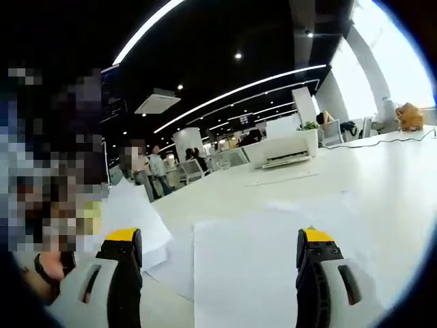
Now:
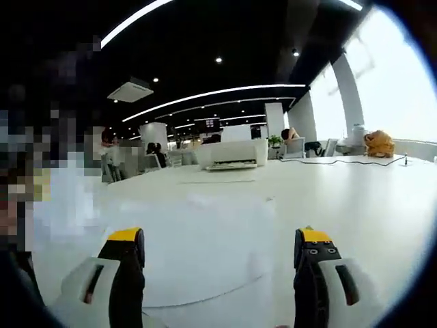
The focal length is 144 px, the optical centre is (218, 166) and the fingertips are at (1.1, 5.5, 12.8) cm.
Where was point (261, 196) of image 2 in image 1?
[332, 191]
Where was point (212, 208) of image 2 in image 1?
[292, 210]
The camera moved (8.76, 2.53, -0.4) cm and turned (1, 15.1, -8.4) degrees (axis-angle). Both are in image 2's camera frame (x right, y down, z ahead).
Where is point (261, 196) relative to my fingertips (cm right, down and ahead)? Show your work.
Match in image 1: (332, 191)
Lens distortion: too large to triangulate
Estimated depth ≈ 31.7 cm
Right of the camera ≈ 9.7 cm
Down from the camera ≈ 6.9 cm
From the fingertips = (right, down, depth) − fingertips = (9.7, 6.9, 31.7) − (1.1, 5.5, 12.8) = (8.6, 1.4, 18.9) cm
Between the fingers? no
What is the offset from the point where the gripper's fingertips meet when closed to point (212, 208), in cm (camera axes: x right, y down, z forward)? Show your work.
Match in image 1: (292, 210)
Lens distortion: too large to triangulate
Estimated depth ≈ 28.1 cm
Right of the camera ≈ -1.2 cm
Down from the camera ≈ 8.4 cm
From the fingertips = (right, down, depth) − fingertips = (-1.2, 8.4, 28.1) − (1.1, 5.5, 12.8) = (-2.3, 2.9, 15.3) cm
Between the fingers? no
